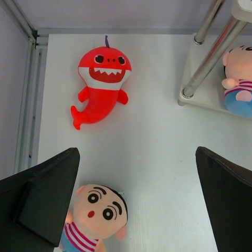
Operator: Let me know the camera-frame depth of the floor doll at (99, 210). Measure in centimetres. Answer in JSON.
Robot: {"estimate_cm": 41.5}
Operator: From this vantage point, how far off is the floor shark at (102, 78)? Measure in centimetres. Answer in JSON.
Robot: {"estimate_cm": 49.8}
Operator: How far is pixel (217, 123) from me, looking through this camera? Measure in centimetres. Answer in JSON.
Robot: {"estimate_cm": 55.0}
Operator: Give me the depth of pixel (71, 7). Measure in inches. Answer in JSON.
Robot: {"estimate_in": 22.3}
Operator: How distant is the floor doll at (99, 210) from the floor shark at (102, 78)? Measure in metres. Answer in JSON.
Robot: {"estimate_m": 0.296}
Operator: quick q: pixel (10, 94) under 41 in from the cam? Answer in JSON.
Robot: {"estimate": true}
